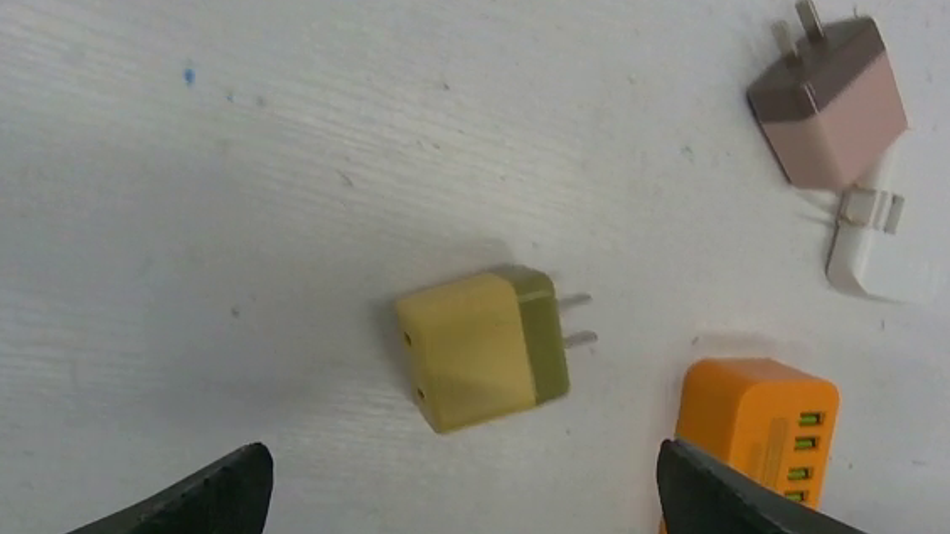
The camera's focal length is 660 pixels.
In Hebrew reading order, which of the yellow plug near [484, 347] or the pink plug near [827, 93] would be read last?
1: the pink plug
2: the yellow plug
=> 2
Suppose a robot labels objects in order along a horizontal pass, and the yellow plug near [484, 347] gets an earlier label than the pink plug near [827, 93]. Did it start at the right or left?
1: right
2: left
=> 2
